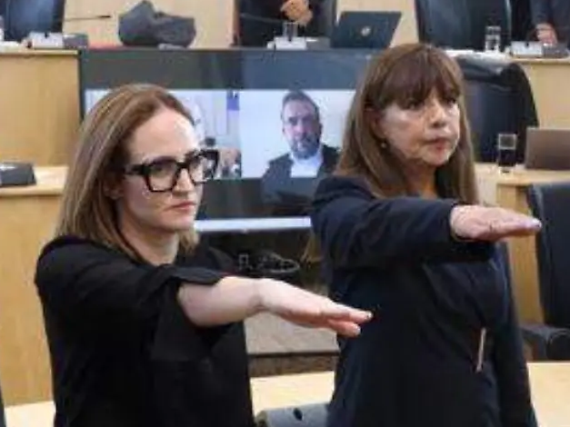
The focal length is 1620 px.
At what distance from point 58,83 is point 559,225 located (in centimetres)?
274

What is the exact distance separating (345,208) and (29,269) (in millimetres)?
2410

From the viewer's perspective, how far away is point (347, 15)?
627cm

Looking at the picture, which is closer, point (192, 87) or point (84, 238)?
point (84, 238)

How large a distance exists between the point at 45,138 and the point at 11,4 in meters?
1.19

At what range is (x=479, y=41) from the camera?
741 centimetres

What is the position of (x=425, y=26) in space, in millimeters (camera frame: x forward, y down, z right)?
(7289, -839, 633)

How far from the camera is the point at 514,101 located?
5940mm

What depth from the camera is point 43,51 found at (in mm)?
6218

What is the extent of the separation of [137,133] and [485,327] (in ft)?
2.20

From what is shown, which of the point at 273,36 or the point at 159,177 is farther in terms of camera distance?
the point at 273,36

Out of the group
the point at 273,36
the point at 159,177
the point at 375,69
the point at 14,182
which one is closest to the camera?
the point at 159,177

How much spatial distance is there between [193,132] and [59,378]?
36 centimetres

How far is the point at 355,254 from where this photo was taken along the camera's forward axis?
228 centimetres

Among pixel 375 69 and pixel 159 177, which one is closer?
pixel 159 177

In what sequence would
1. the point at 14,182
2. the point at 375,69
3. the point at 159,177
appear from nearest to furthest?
the point at 159,177
the point at 375,69
the point at 14,182

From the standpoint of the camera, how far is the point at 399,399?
2347 mm

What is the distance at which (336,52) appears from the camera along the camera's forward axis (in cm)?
576

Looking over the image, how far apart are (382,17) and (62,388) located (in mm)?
4395

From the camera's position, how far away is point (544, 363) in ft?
11.5

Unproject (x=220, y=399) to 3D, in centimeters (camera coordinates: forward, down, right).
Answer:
(207, 24, -8)

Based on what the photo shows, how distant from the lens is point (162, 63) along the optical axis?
5607 mm

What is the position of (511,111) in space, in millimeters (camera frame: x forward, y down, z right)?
(5920, -373, 826)
